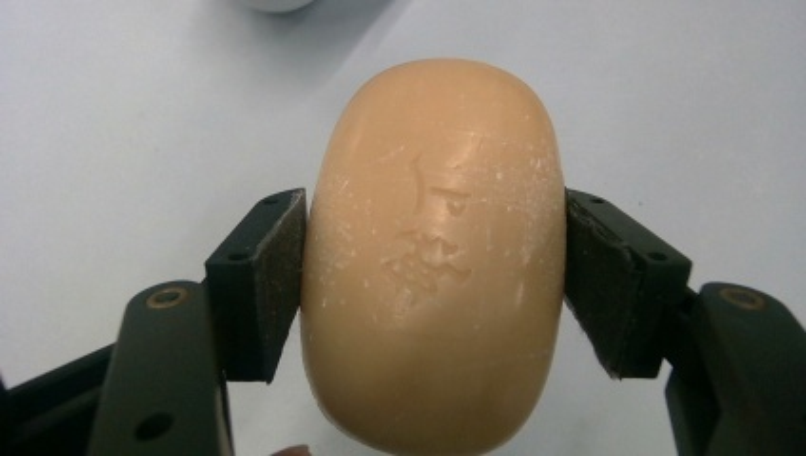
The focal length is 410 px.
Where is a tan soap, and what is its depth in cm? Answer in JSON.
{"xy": [434, 244], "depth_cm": 8.0}
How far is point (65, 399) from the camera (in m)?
0.07
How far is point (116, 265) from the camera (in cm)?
20.7
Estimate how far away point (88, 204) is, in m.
0.21
